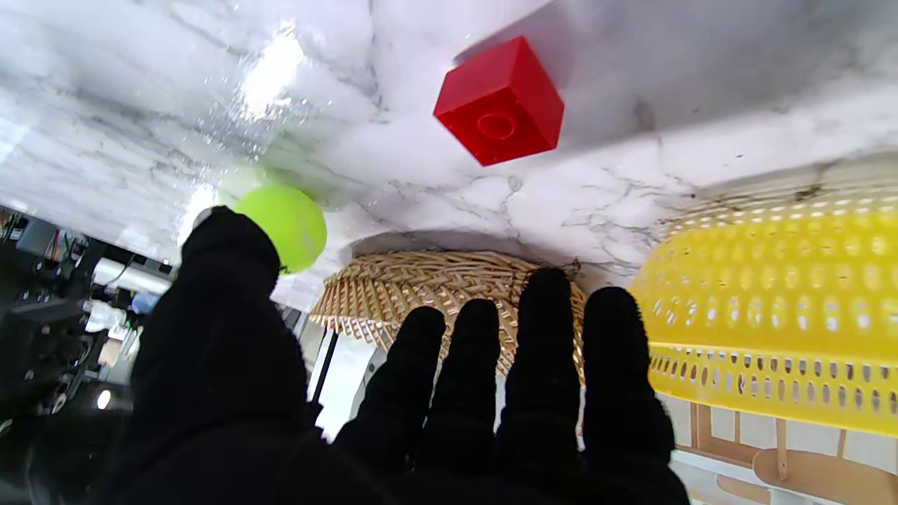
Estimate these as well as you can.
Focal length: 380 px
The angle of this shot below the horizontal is 20 deg.
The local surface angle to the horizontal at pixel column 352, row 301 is 81 deg.
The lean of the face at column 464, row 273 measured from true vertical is 37 deg.
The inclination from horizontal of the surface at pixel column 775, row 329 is 69 deg.
